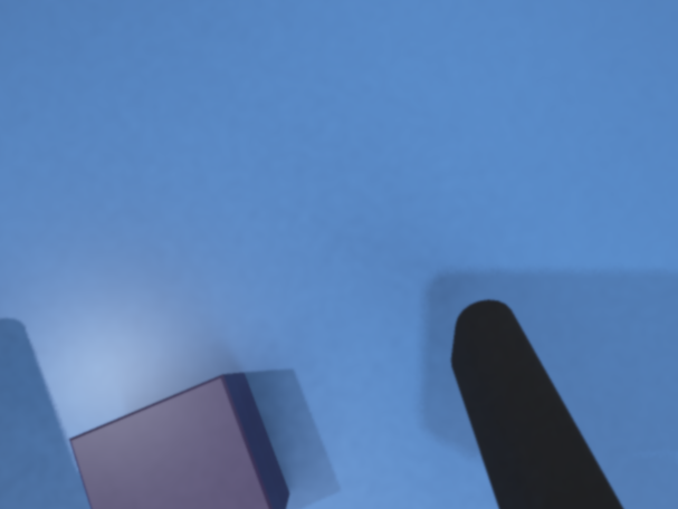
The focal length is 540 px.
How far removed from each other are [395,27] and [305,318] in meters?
0.083

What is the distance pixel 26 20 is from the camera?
14.4cm

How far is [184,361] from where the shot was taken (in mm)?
127

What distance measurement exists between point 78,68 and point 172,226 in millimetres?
51

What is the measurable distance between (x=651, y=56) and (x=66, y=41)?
15.9 centimetres

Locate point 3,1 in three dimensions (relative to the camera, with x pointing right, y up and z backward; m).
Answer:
(-0.091, 0.068, -0.145)

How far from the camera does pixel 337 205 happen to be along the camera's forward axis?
0.136m

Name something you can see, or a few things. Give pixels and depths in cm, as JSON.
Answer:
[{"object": "cube", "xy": [184, 460], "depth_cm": 9.5}]

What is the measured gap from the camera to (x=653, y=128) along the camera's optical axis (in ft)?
0.470

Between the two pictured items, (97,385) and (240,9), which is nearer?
(97,385)

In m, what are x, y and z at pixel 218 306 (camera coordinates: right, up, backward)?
(-0.029, -0.013, -0.130)

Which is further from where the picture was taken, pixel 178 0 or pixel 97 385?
pixel 178 0

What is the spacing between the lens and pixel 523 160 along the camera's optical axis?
0.140m

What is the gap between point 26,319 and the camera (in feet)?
0.420

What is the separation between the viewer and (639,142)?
14.2cm

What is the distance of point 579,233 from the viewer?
0.449 ft

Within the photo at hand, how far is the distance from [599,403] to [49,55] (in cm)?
16.5
